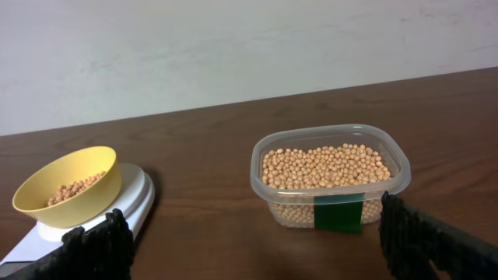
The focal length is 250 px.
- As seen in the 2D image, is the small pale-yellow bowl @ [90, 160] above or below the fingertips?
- above
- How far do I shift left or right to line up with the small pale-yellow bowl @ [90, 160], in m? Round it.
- left: 0.23 m
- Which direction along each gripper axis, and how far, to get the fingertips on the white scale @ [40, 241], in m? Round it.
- left: 0.25 m, then down: 0.17 m, then forward: 0.15 m
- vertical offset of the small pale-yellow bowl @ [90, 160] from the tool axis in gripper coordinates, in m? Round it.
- down: 0.11 m
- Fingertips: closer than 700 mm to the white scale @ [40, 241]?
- yes
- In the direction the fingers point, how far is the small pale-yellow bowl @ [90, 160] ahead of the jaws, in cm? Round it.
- 25 cm
